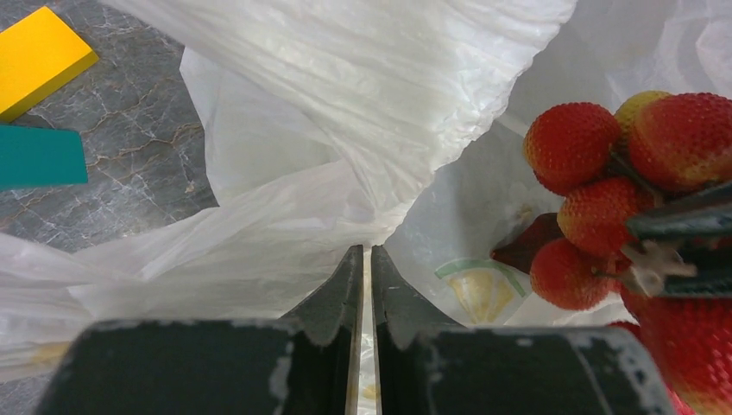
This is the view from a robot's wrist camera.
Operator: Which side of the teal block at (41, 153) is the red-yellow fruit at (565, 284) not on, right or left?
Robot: Left
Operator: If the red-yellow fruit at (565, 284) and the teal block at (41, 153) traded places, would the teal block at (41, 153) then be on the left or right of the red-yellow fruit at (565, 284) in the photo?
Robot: Right
